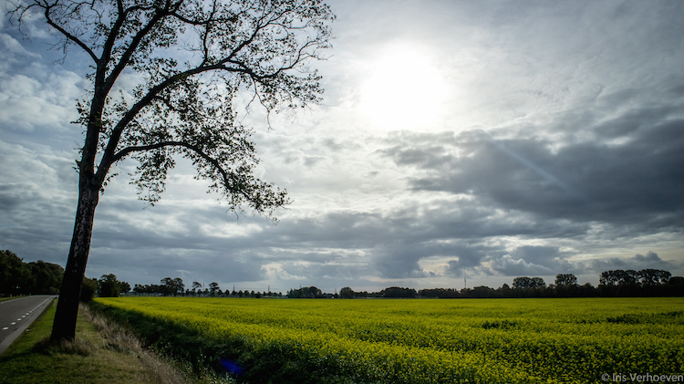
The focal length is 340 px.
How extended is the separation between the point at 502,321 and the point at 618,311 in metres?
14.5

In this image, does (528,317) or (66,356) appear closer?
(66,356)

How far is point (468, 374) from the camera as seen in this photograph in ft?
27.5

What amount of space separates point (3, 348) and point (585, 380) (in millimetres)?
19239

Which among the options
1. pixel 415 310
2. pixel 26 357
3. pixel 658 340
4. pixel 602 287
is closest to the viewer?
pixel 26 357

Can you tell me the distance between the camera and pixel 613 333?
16.2 m

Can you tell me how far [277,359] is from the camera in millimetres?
11727

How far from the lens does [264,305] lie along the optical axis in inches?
1887

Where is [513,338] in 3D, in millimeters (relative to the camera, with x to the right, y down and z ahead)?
(7044, 6048, 14188)

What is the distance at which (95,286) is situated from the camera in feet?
201

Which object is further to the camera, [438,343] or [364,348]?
[438,343]

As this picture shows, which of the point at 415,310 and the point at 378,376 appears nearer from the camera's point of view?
the point at 378,376

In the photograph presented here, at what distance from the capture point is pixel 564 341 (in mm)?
13078

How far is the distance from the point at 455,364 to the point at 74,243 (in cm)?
1308

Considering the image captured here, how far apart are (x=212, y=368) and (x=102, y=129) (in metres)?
10.5

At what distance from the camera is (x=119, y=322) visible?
28172mm

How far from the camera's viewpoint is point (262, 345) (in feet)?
42.7

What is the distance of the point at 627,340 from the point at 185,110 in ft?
66.3

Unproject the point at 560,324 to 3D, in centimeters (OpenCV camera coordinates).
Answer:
(1237, 749, 1950)

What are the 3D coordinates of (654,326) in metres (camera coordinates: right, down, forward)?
(17.12, 7.35, 18.88)

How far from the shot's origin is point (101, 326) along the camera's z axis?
2291 cm

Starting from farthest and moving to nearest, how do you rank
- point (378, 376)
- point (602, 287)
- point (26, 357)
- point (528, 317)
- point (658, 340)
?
point (602, 287) → point (528, 317) → point (658, 340) → point (26, 357) → point (378, 376)

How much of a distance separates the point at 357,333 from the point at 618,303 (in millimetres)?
42420
